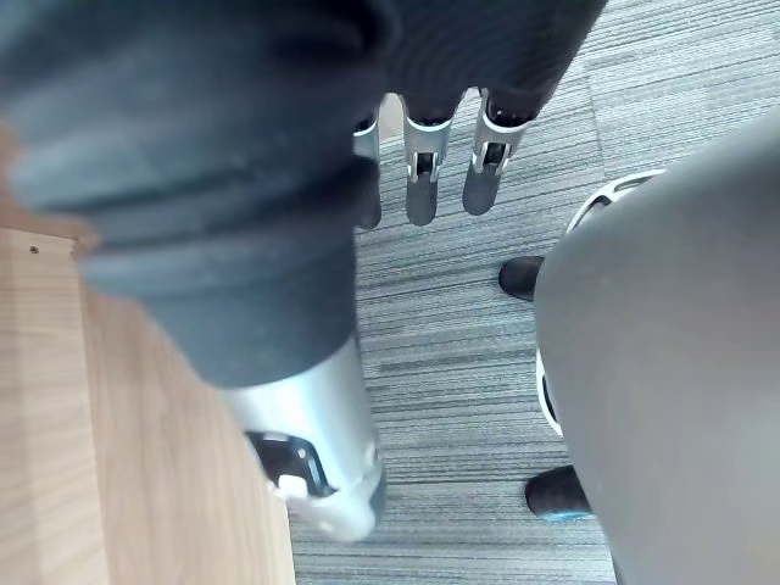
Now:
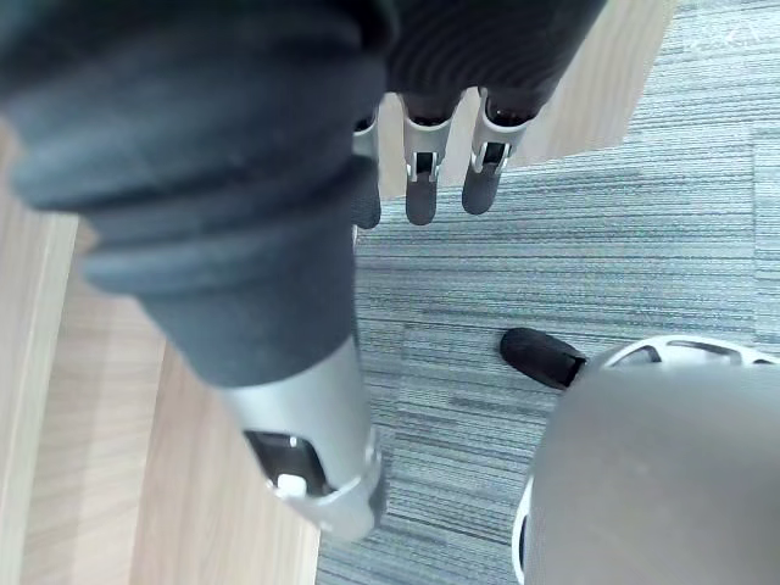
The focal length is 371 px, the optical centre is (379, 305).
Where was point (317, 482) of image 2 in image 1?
on the gripper
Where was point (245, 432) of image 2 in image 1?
on the gripper
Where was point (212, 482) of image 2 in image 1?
[170, 505]
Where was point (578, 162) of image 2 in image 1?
hidden
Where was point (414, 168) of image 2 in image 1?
on the gripper
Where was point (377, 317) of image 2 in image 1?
hidden
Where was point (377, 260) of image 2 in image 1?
hidden
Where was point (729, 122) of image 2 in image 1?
hidden
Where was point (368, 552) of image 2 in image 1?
hidden
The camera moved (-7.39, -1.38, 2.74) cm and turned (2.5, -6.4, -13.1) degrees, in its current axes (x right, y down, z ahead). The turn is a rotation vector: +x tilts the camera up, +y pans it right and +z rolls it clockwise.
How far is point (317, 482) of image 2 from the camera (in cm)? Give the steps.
In image 1: it moves with the camera, so can't triangulate
Depth ≈ 5.8 cm
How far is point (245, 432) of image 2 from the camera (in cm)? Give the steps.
In image 1: it moves with the camera, so can't triangulate
Depth ≈ 5.5 cm
